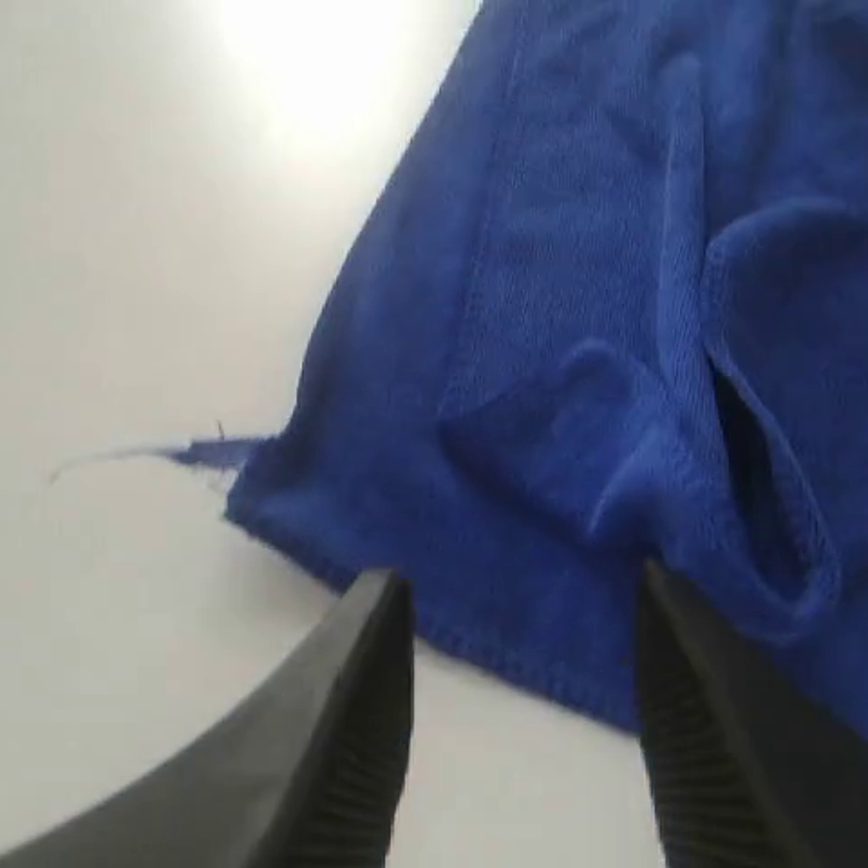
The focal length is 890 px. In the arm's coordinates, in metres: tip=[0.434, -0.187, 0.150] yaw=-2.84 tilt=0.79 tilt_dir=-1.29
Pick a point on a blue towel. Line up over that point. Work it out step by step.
Blue towel: pixel (713, 288)
Going straight down, the gripper lands at: (505, 718)
Offset right in the picture ≈ 0.065 m
Offset up in the picture ≈ 0.127 m
Picture right, in the arm's axes = (cos(yaw), sin(yaw)) = (cos(-2.84), sin(-2.84)) = (-0.955, -0.297)
Picture up, in the arm's axes = (-sin(yaw), cos(yaw)) = (0.297, -0.955)
Move = offset right × picture right + offset up × picture up = 0.065 × (-0.955, -0.297) + 0.127 × (0.297, -0.955) = (-0.024, -0.141) m
Target = tip + move = (0.434, -0.187) + (-0.024, -0.141) = (0.410, -0.328) m
Distance to move = √((-0.024)² + (-0.141)²) = 0.143 m
Lined up already (within 0.02 m)? 0.143 ≥ 0.02, so no
